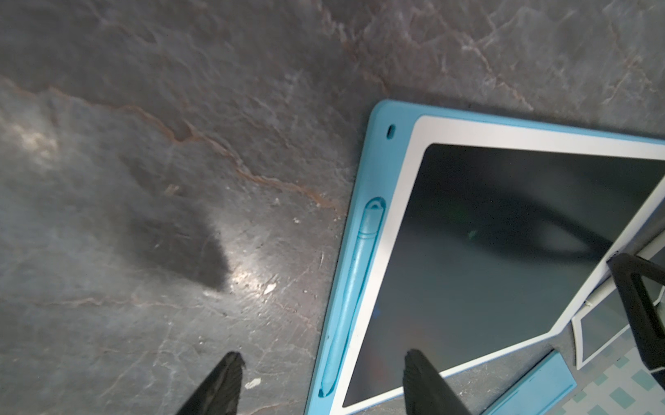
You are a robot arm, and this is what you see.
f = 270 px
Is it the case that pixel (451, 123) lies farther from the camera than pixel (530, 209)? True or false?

false

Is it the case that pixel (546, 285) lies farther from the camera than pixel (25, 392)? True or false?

true

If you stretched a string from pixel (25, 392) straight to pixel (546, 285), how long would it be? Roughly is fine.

roughly 296 mm

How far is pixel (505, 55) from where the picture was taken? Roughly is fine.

roughly 107 mm

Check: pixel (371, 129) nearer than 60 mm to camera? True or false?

false

